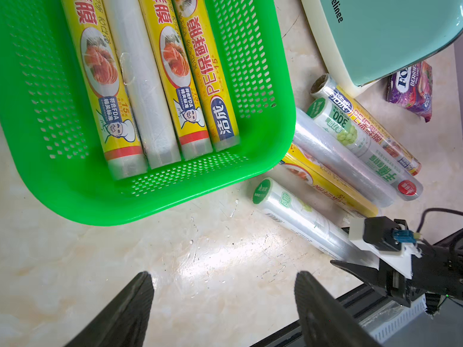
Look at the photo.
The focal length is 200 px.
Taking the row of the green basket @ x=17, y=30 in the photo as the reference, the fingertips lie below it.
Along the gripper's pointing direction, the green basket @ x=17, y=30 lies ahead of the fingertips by 13 centimetres.
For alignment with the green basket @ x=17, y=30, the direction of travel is left.
